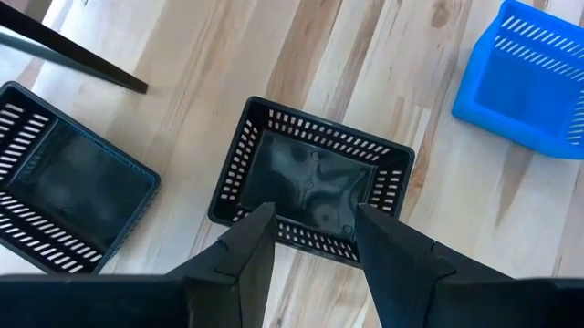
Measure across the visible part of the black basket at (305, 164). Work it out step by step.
Actual size ≈ 15.7 cm
Edges: (227, 156), (398, 213)
Size in the image = √((398 − 227)² + (213 − 156)²) = 180 px
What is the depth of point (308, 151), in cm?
31.1
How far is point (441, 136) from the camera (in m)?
0.326
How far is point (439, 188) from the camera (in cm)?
32.1
